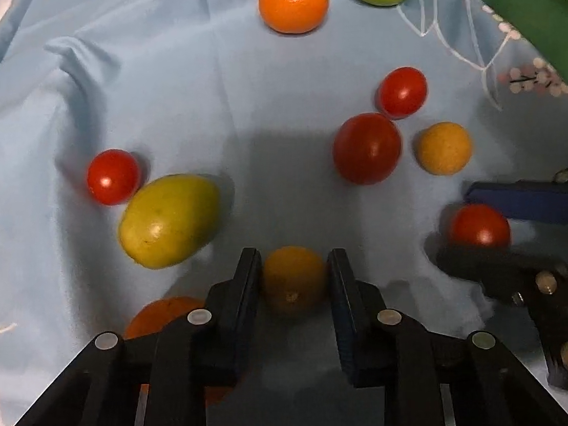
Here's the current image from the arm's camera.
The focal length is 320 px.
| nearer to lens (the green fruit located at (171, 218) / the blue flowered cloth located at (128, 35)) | the green fruit |
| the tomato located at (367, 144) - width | 0.030 meters |
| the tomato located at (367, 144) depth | 0.127 meters |
